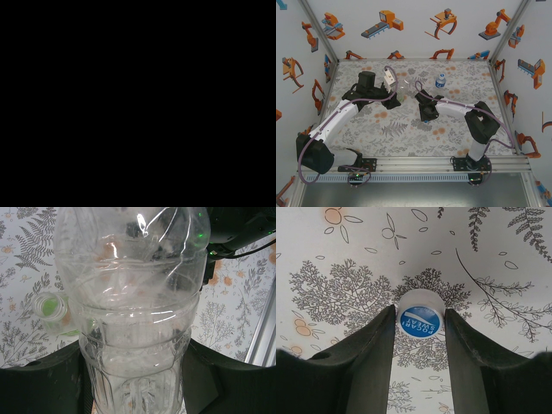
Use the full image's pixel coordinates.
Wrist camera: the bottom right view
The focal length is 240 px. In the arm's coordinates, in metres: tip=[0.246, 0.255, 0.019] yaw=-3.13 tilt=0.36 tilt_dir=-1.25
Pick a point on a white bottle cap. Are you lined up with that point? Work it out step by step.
White bottle cap: pixel (420, 321)
Spot straight below the gripper: (419, 312)
Error right in the picture ≈ 0.001 m
Error up in the picture ≈ -0.001 m
Picture right, in the arm's axes = (cos(yaw), sin(yaw)) = (cos(-3.13), sin(-3.13)) = (-1.000, -0.012)
Picture up, in the arm's axes = (-sin(yaw), cos(yaw)) = (0.012, -1.000)
Move = error right × picture right + error up × picture up = 0.001 × (-1.000, -0.012) + (-0.001) × (0.012, -1.000) = (-0.001, 0.001) m
Target = tip + move = (0.246, 0.255) + (-0.001, 0.001) = (0.245, 0.256) m
Distance to move = √((-0.001)² + 0.001²) = 0.001 m
Lined up (within 0.02 m)? 0.001 < 0.02, so yes
